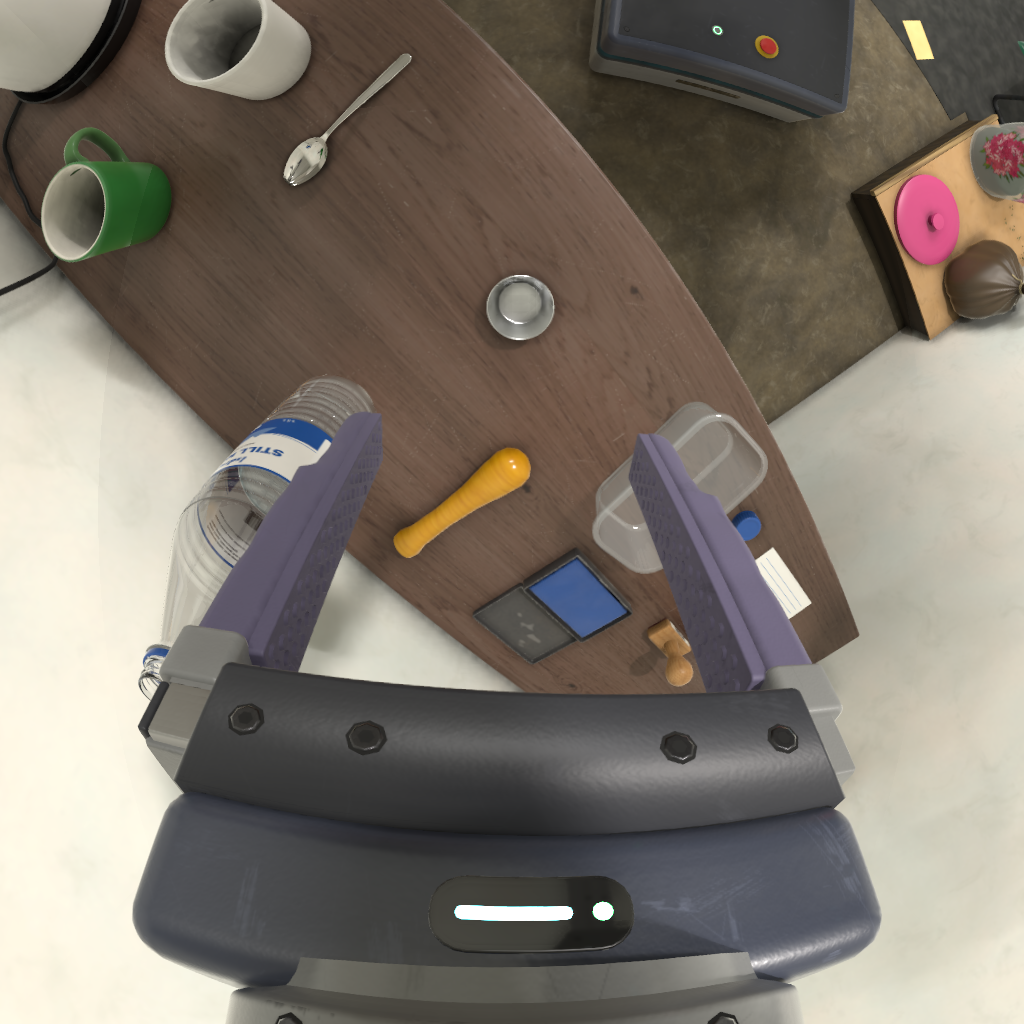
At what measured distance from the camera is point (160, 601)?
1.057 feet

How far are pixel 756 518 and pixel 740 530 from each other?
0.021 meters

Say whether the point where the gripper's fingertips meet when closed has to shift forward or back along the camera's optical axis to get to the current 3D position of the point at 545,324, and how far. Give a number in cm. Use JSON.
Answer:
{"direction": "forward", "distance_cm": 22.7}

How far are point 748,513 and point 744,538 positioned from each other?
0.028m

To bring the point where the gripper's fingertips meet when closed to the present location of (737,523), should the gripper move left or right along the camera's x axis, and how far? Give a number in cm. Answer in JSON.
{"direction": "right", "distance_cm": 23.4}

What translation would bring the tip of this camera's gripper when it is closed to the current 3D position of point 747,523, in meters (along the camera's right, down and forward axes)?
(0.245, 0.033, 0.341)

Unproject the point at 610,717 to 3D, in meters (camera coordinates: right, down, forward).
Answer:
(0.012, 0.025, 0.061)

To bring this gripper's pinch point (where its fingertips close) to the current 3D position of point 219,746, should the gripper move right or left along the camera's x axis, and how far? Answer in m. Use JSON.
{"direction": "left", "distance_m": 0.033}

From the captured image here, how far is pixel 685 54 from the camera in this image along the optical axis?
630 millimetres

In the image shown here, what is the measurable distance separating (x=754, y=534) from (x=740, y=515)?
0.090ft

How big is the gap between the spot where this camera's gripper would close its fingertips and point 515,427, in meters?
0.303

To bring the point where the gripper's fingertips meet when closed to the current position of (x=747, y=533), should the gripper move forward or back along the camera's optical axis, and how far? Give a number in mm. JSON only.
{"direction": "forward", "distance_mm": 348}

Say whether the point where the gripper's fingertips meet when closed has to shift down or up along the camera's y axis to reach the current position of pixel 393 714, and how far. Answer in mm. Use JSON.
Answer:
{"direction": "down", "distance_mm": 45}

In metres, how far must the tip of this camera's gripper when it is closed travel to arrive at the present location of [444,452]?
0.318

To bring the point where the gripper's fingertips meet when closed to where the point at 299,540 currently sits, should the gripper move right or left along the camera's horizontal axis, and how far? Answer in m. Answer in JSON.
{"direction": "left", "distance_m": 0.042}

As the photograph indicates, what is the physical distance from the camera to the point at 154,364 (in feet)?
1.368

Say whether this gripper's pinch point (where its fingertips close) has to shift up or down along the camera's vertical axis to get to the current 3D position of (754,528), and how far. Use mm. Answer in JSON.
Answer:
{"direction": "down", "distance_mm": 39}

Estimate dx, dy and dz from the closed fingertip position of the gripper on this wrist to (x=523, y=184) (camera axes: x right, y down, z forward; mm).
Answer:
(10, -230, 184)

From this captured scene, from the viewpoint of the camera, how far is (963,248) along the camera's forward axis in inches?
34.31

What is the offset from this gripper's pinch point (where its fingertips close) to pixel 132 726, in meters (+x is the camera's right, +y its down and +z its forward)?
(-0.238, 0.156, 0.085)
